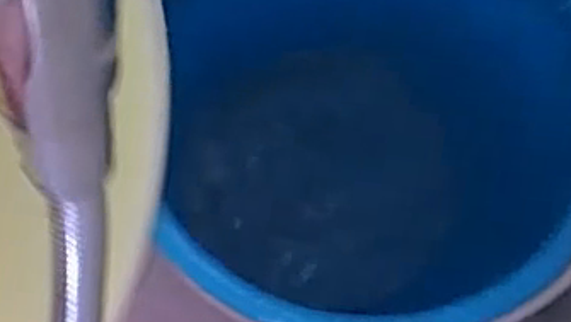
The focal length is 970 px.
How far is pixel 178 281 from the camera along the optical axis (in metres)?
0.964

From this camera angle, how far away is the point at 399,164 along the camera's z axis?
3.091ft

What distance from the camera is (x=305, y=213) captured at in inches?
37.22

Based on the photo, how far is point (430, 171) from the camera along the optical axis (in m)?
0.939

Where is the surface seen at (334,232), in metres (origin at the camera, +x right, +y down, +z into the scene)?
(0.046, 0.068, 0.943)

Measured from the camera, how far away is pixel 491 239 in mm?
925

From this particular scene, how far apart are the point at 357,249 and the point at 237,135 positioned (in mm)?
157

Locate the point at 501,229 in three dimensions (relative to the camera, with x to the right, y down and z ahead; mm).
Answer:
(194, 62, 924)

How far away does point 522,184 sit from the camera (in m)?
0.921

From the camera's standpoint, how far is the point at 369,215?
944mm

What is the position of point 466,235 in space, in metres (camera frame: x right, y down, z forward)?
(0.164, 0.069, 0.931)

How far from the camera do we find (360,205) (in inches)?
37.16

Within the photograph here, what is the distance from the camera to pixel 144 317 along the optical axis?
0.966 m
